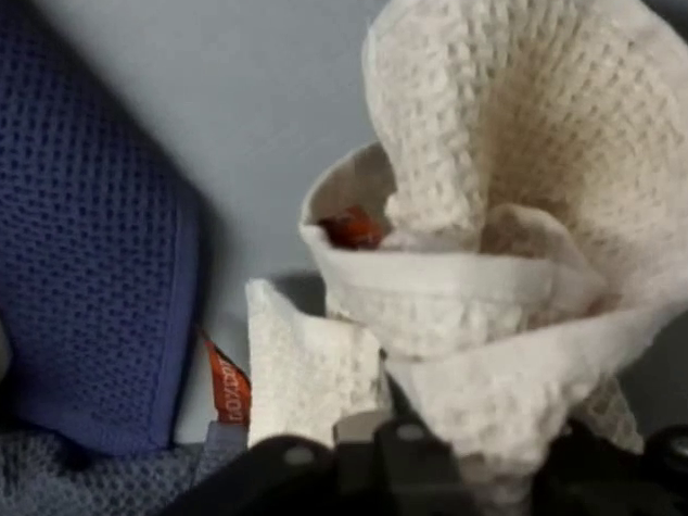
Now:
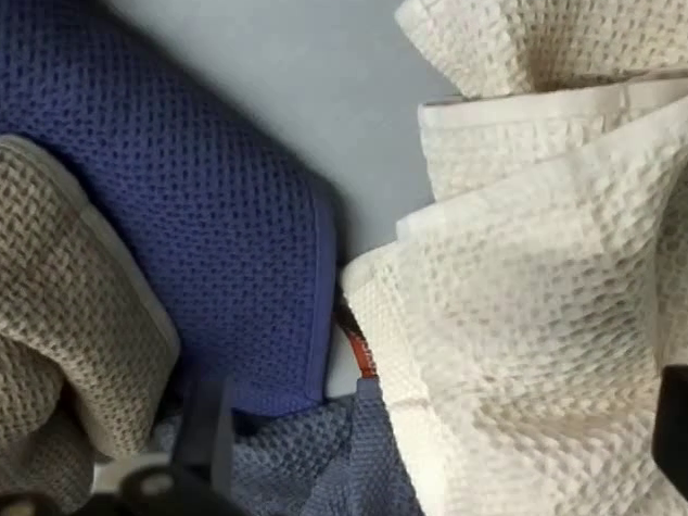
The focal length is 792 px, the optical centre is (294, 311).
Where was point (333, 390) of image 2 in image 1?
[182, 436]
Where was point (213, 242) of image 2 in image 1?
[56, 240]
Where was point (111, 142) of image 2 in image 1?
out of view
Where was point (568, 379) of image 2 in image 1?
hidden
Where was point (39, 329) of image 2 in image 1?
out of view
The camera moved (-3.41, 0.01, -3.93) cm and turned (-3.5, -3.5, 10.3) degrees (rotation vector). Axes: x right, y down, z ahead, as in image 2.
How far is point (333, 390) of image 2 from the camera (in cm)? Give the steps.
Match in image 1: (182, 436)
Lens distortion: small
Corrected for the turn = (182, 436) rotated by (3.5, 3.5, -10.3) degrees = (251, 400)
Shift in x = 251 - 333 = -82 px
Pixels from centre = 251 - 294 = -43 px
Depth = (focal length · move right - pixels from centre · move ahead) / shift = (792 · (-3.41) - (-43) · (-3.93)) / (-82) = (-2700.72 - 168.99) / (-82) = -2869.71 / (-82) = 35.0 cm
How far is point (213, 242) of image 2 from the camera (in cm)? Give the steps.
Match in image 1: (56, 240)
Lens distortion: small
Corrected for the turn = (56, 240) rotated by (3.5, 3.5, -10.3) degrees = (93, 232)
Shift in x = 93 - 213 = -120 px
Pixels from centre = 93 - 294 = -201 px
Depth = (focal length · move right - pixels from centre · move ahead) / shift = (792 · (-3.41) - (-201) · (-3.93)) / (-120) = (-2700.72 - 789.93) / (-120) = -3490.65 / (-120) = 29.1 cm
